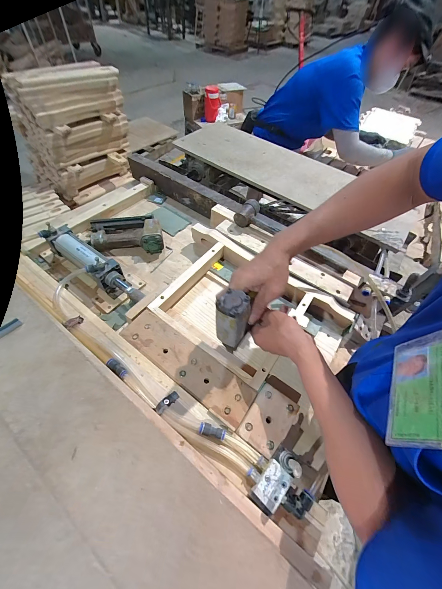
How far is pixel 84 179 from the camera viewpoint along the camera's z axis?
4.757 ft

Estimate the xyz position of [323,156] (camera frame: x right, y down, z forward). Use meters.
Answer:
(0.521, -0.706, 1.184)

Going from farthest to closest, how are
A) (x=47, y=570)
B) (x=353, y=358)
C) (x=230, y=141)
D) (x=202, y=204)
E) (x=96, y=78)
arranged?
(x=96, y=78), (x=230, y=141), (x=202, y=204), (x=353, y=358), (x=47, y=570)

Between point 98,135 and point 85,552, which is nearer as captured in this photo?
point 85,552

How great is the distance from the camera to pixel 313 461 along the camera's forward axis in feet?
1.41

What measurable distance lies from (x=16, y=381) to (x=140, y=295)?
0.869 feet

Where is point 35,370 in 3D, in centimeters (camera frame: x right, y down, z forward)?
(-26.7, 11.0, 33.4)

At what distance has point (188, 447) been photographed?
32.6cm

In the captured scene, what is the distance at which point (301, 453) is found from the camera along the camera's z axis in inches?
17.08

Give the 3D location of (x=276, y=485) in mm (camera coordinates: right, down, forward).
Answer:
(77, 265, 322)

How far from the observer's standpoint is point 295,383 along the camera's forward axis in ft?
1.62

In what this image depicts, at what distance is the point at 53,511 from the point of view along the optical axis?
0.25 m

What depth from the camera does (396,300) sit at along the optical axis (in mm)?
537

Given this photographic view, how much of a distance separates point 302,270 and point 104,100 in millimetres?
1438

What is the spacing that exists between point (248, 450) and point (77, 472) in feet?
0.76

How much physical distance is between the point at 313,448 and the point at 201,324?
0.34 metres

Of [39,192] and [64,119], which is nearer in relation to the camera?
[64,119]

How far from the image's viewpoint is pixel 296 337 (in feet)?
1.21

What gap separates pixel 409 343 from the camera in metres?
0.24

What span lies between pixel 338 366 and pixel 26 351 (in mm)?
604

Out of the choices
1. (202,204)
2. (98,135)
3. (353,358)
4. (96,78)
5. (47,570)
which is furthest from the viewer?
(98,135)

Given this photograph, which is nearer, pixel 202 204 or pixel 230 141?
pixel 202 204

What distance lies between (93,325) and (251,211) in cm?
49.5
